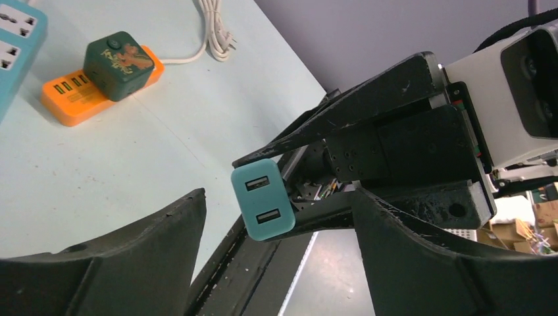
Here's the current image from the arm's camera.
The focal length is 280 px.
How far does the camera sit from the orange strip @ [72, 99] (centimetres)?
around 34.0 centimetres
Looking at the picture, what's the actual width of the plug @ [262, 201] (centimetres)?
around 2.6 centimetres
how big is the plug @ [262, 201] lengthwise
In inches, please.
around 1.6 inches
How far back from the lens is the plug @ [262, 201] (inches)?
around 5.9 inches
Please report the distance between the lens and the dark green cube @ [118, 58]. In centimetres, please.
around 33.1 centimetres
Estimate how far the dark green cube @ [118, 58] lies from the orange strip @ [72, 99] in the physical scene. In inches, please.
around 3.1 inches
